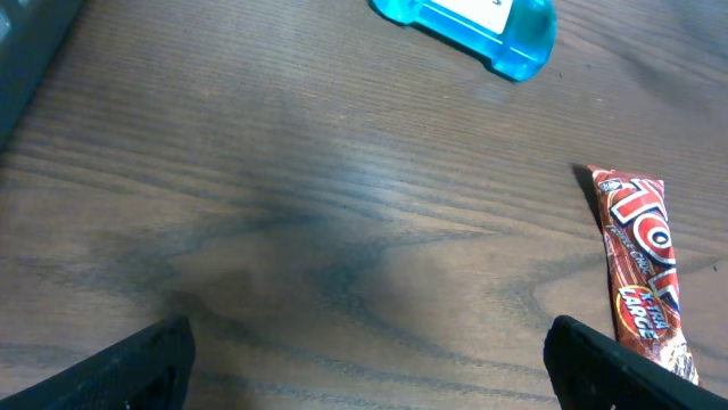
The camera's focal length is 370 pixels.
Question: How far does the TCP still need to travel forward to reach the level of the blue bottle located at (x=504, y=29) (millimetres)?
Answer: 207

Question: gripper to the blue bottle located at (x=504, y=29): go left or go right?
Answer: right

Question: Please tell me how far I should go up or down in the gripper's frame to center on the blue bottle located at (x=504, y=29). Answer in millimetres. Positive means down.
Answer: -70

